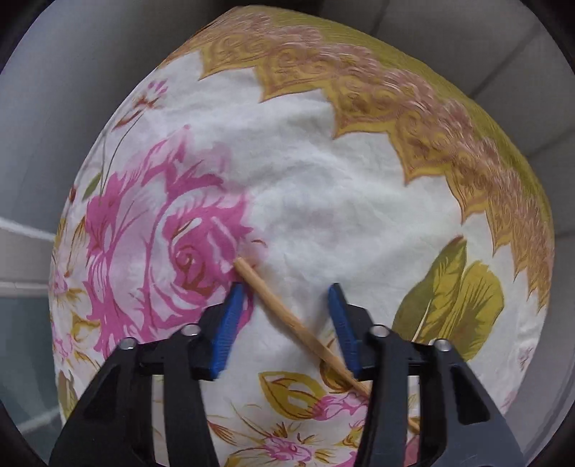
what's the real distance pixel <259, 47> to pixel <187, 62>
6.7 centimeters

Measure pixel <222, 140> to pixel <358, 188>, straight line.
9.5 centimeters

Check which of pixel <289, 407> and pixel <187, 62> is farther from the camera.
pixel <187, 62>

